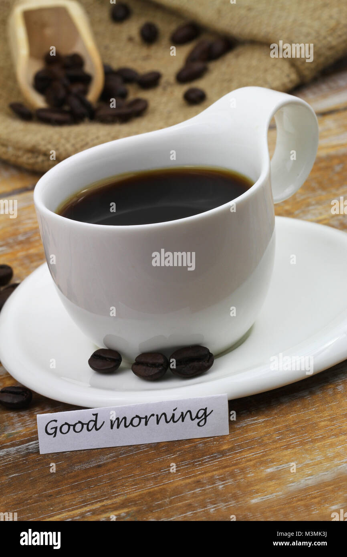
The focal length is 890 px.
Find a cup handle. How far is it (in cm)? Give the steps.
Location: (287, 132)
Endpoints: (238, 89), (307, 175)
Apparent size = √((307 - 238)² + (175 - 89)²) = 110 px
Physical size ≈ 3.3 cm
Distance from the camera = focal length · physical size / apparent size = 890 · 3.3 / 110 = 26.7 cm
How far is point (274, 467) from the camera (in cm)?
22.9
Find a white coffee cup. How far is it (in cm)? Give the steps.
Location: (208, 236)
Endpoints: (78, 325), (308, 105)
Apparent size = √((308 - 78)² + (325 - 105)²) = 318 px
Physical size ≈ 8.6 cm
Distance from the camera = focal length · physical size / apparent size = 890 · 8.6 / 318 = 24.1 cm
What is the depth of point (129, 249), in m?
0.228
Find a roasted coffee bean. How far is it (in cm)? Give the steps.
Location: (191, 361)
Endpoints: (170, 366), (213, 356)
Apparent size = √((213 - 170)² + (366 - 356)²) = 44 px
Physical size ≈ 1.2 cm
Distance from the camera = focal length · physical size / apparent size = 890 · 1.2 / 44 = 24.3 cm
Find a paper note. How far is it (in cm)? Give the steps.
Location: (132, 424)
Endpoints: (39, 434), (228, 414)
Apparent size = √((228 - 39)² + (434 - 414)²) = 190 px
Physical size ≈ 5.1 cm
Distance from the camera = focal length · physical size / apparent size = 890 · 5.1 / 190 = 23.9 cm
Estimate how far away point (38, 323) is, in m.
0.279
